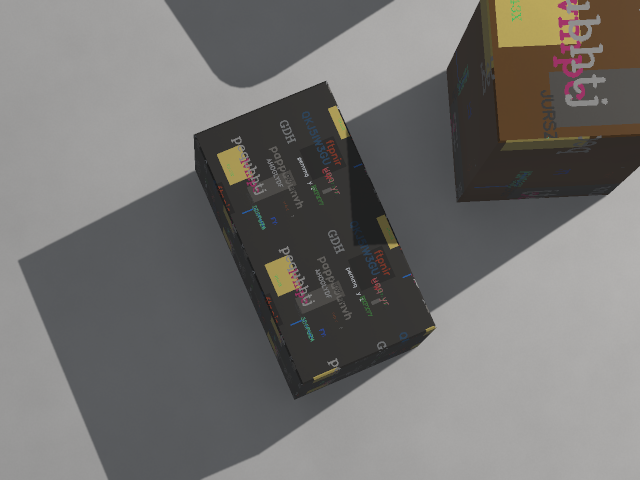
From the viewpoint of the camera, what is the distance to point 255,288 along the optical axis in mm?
826

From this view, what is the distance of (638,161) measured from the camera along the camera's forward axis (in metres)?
0.820

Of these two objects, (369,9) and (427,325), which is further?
(369,9)

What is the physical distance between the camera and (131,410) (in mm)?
866

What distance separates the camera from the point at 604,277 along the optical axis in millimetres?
890

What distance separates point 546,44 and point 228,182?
0.154 metres

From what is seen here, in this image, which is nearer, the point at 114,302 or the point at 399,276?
the point at 399,276

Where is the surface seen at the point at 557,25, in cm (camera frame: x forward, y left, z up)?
(77.2, -10.1, 9.2)

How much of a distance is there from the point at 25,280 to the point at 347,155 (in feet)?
0.576

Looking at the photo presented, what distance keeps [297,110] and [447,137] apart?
0.362 ft

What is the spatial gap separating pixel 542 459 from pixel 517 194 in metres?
0.129

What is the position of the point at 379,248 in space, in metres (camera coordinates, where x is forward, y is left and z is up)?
(0.808, -0.027, -0.004)

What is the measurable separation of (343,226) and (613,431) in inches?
7.05

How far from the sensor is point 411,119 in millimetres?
898

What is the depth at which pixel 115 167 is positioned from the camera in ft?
2.905

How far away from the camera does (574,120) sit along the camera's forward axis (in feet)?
2.511

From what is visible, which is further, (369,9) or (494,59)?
(369,9)

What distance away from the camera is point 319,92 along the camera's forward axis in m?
0.818

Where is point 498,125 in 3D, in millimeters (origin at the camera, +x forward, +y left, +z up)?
(763, -75, 48)

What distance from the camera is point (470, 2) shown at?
0.911 metres

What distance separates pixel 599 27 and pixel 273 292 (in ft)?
0.600
